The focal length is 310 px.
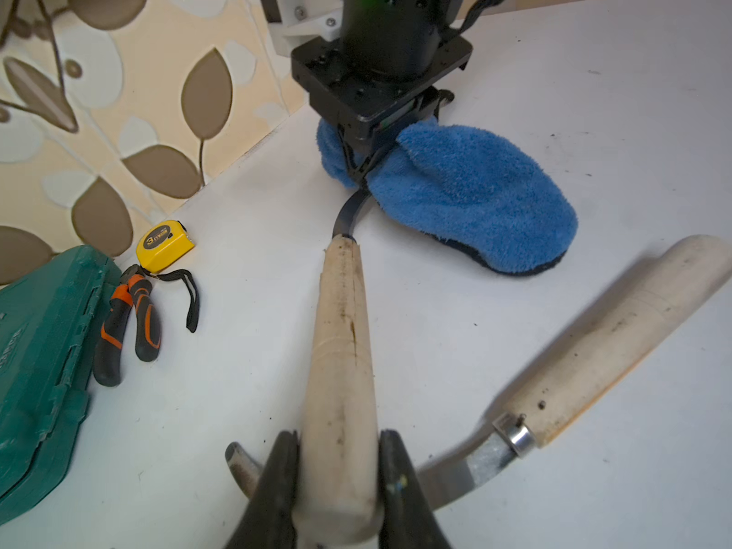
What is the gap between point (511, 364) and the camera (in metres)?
0.17

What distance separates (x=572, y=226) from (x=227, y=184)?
15.74 inches

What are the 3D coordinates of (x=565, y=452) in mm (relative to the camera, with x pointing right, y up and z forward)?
(87, -74, 145)

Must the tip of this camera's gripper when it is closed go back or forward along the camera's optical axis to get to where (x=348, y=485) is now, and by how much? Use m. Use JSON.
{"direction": "back", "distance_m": 0.022}

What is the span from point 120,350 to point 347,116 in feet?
0.92

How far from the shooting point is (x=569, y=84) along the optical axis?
31.2 centimetres

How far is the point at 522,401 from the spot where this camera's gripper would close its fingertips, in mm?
95

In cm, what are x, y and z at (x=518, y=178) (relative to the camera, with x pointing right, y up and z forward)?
(8.3, 5.0, 17.8)

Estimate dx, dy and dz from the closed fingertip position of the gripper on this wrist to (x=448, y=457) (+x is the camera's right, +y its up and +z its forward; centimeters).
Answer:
(4.9, -3.4, 6.1)

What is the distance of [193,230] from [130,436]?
23.3 centimetres

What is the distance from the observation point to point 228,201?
386mm

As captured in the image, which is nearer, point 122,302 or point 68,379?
point 68,379

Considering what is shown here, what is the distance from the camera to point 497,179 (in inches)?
7.13

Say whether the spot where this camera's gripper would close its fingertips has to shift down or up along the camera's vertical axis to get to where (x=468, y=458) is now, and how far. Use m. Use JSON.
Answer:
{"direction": "down", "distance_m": 0.031}

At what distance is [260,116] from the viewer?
496 mm

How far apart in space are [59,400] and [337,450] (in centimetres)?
26.7

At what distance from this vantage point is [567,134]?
27.1 cm

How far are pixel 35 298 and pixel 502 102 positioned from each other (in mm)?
498

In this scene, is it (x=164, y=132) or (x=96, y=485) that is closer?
(x=96, y=485)

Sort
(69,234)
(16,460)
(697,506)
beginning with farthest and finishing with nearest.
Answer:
1. (69,234)
2. (16,460)
3. (697,506)

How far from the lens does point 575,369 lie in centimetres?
14.6

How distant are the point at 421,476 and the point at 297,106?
55.5cm

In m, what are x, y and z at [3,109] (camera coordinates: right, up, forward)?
(-0.394, 0.168, 0.296)

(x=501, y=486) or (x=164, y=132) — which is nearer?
(x=501, y=486)

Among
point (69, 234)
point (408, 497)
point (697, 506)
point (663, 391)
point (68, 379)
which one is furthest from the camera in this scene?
point (69, 234)

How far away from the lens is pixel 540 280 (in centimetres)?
19.8

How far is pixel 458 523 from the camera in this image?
0.14 m
